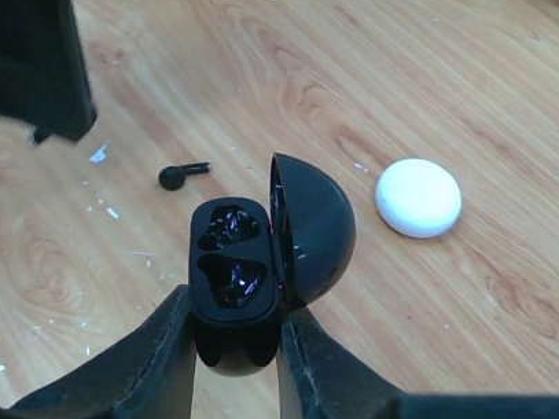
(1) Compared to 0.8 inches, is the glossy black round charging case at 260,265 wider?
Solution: yes
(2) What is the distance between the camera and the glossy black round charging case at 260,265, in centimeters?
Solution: The camera is 12 centimeters from the glossy black round charging case at 260,265.
